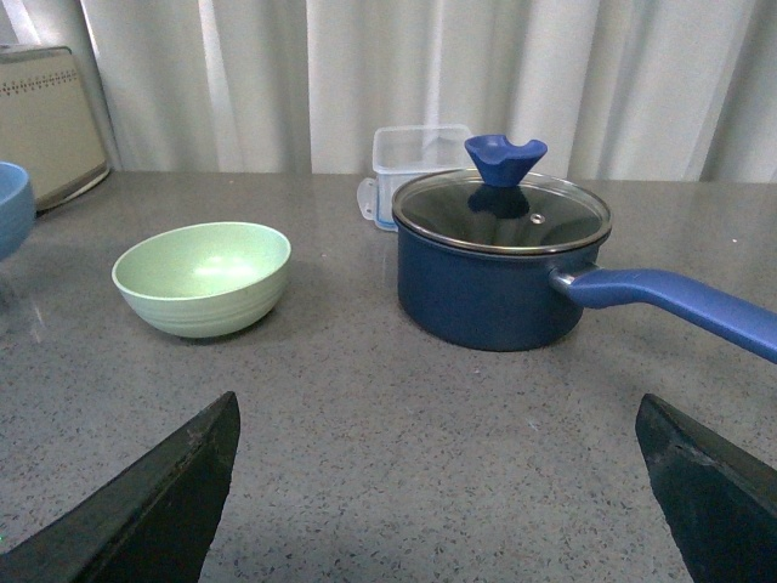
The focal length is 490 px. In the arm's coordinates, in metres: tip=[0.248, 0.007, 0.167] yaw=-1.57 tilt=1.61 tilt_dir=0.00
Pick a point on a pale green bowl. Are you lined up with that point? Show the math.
Pale green bowl: pixel (203, 277)
Where the gripper would land if lowered vertically: below the picture
Offset right in the picture ≈ -0.178 m
Offset up in the picture ≈ 0.311 m
Picture right, in the arm's axes = (cos(yaw), sin(yaw)) = (cos(-1.57), sin(-1.57)) = (0.001, -1.000)
Picture up, in the arm's axes = (-sin(yaw), cos(yaw)) = (1.000, 0.001)
Move = offset right × picture right + offset up × picture up = -0.178 × (0.001, -1.000) + 0.311 × (1.000, 0.001) = (0.311, 0.178) m
Target = tip + move = (0.248, 0.007) + (0.311, 0.178) = (0.559, 0.185) m
Distance to move = √(0.311² + 0.178²) = 0.358 m
Lined up (within 0.02 m)? 0.358 ≥ 0.02, so no
